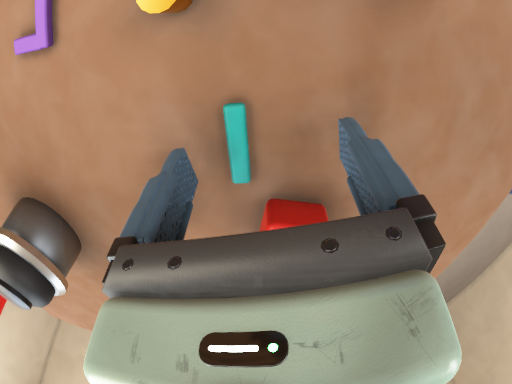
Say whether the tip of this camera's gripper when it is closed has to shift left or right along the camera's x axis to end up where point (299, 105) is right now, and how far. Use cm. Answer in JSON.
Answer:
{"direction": "right", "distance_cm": 2.3}

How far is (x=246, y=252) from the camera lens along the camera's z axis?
6.5cm

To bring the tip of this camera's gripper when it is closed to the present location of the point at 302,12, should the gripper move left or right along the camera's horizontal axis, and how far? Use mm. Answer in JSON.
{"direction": "right", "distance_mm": 21}

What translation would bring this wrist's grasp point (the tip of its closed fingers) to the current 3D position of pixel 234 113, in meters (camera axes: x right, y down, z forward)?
(-0.018, -0.023, -0.004)

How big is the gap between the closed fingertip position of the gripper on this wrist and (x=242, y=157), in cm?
2.1

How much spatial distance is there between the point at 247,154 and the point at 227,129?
0.076 ft

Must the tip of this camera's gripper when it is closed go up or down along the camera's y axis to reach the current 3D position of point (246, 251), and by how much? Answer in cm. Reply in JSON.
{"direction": "down", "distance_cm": 4.1}

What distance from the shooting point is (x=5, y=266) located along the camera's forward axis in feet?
0.484

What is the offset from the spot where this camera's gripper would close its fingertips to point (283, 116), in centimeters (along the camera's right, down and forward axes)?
(1.3, -2.3, 0.3)

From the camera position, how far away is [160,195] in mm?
114

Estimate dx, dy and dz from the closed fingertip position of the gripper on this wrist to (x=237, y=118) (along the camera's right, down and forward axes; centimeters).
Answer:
(-1.6, -2.0, -0.2)

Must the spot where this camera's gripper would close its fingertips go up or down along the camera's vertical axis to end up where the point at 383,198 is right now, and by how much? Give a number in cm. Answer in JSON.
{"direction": "down", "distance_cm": 2.8}

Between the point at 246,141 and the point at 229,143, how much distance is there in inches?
0.44

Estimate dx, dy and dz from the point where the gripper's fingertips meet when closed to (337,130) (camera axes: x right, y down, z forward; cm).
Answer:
(5.1, -1.7, 0.8)

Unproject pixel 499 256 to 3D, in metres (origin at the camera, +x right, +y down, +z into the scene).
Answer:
(2.767, 0.733, 1.785)

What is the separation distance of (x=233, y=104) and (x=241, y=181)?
2.30 inches

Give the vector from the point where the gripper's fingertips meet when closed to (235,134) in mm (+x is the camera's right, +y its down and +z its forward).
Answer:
(-18, -12, 5)

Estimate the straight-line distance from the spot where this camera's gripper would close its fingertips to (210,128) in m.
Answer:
0.040

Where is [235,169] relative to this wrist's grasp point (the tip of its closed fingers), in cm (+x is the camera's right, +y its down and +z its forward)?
(-1.9, 0.9, 2.3)

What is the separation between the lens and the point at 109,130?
159 millimetres
